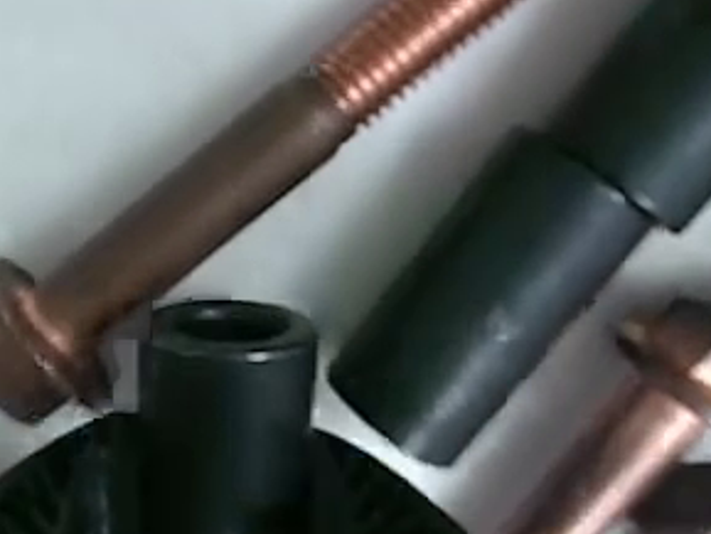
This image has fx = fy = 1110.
The distance from the camera to the surface at column 252, row 441 is 11.0cm.
The surface at column 490, row 355 sits 11.7cm from the camera.
The camera's distance to the smooth black cylindrical sleeve near column 217, row 390 comes out to 10.8cm.
